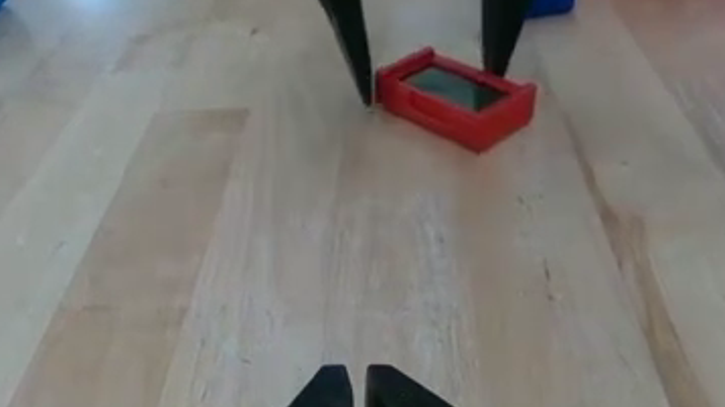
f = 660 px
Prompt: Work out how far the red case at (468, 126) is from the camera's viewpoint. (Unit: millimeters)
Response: I'd say 260 mm.

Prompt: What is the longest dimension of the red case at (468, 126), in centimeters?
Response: That's around 6.8 cm.

